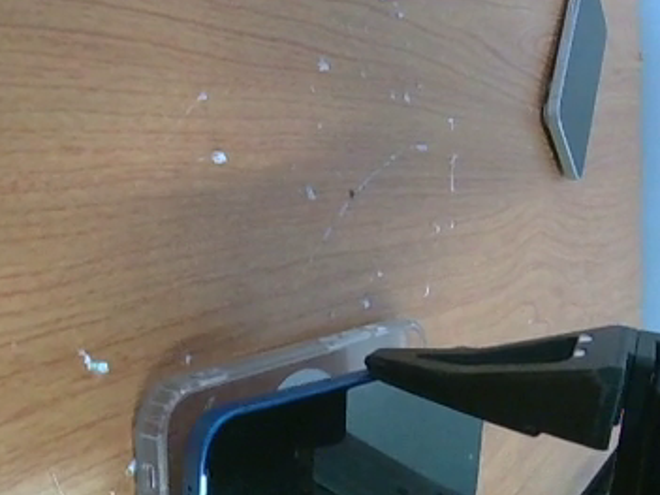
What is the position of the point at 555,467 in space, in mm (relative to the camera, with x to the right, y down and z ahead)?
(151, 149, 508)

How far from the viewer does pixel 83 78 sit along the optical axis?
0.176m

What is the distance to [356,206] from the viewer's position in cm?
28.5

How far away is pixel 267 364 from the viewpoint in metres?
0.228

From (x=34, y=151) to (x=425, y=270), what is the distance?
0.208 meters

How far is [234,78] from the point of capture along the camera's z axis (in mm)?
224

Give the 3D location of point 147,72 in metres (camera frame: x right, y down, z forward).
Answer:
(-0.049, -0.047, 0.194)

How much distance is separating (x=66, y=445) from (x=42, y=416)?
0.035ft

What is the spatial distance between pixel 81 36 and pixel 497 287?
0.290m

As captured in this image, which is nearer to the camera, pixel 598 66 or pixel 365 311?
pixel 365 311

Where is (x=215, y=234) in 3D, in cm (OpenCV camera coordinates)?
(-3.4, -0.4, 21.7)

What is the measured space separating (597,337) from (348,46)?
0.137m

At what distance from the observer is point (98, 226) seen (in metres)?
0.179

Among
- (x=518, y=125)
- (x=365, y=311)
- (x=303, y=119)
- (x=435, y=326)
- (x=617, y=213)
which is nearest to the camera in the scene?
(x=303, y=119)

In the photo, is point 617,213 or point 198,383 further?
point 617,213

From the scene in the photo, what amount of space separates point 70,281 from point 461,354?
4.78 inches

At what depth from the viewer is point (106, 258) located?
0.181 m

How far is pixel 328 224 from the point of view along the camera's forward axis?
0.268 metres

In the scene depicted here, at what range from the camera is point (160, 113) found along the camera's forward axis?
19.8 cm

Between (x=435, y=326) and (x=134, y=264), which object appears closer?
(x=134, y=264)

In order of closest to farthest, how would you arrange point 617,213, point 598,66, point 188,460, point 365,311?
point 188,460 < point 365,311 < point 598,66 < point 617,213

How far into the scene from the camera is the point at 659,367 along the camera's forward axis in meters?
0.216

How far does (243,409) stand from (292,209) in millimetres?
80
